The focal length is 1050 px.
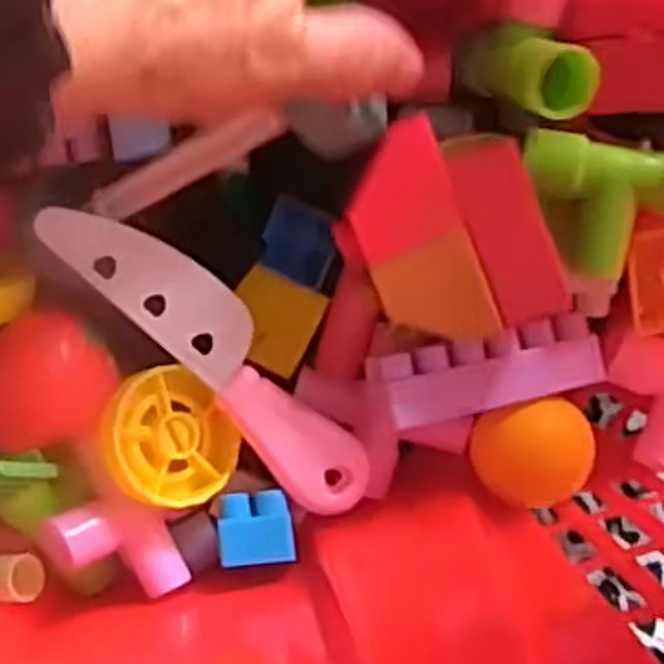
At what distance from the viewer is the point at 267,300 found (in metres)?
0.352

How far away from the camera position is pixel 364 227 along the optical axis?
29.7 cm

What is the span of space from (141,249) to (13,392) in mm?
60

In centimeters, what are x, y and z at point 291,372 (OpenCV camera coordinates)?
(-1.4, 1.4, 35.1)

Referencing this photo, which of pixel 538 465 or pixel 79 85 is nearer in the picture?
pixel 79 85

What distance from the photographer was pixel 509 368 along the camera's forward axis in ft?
1.094

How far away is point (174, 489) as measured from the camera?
33.4 centimetres

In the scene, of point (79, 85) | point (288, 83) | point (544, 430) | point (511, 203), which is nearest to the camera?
point (79, 85)

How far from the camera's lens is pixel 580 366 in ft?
1.107

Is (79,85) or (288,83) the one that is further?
(288,83)

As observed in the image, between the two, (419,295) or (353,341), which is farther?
(353,341)

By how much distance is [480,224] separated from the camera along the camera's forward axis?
0.985ft

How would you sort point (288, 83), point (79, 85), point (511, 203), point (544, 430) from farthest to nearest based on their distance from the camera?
point (544, 430), point (511, 203), point (288, 83), point (79, 85)

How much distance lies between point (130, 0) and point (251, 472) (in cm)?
16.5

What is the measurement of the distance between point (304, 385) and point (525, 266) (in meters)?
0.086

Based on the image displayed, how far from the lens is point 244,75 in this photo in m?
0.248

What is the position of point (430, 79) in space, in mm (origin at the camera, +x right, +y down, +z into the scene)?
(29, -77, 342)

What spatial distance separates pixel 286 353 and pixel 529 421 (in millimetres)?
80

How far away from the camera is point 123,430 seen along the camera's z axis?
12.63 inches

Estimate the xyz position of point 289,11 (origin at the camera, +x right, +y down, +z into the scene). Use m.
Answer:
(-0.011, -0.073, 0.253)

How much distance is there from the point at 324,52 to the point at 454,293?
0.077m

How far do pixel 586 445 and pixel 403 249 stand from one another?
0.090 m

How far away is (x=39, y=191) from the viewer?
335 mm
